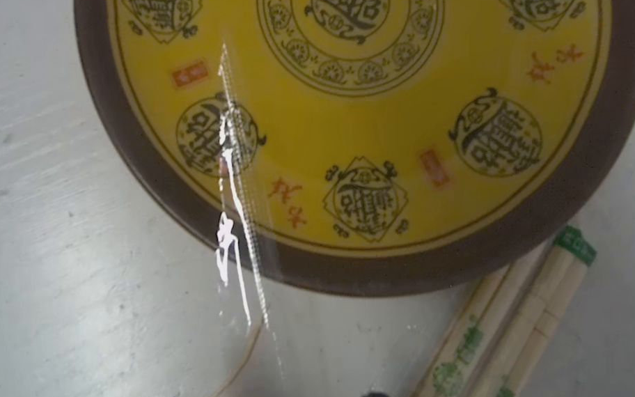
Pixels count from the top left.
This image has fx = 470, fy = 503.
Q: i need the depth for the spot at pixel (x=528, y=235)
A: 13.2 cm
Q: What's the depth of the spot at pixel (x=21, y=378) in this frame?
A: 11.8 cm
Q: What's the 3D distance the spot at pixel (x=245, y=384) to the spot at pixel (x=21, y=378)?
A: 6.0 cm
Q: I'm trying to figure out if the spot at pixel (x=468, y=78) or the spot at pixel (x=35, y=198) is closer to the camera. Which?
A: the spot at pixel (x=35, y=198)
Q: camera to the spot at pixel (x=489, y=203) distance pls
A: 13.5 cm
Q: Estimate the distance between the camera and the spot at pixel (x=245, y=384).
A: 12.9 cm
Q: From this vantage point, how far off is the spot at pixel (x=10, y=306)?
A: 11.9 cm
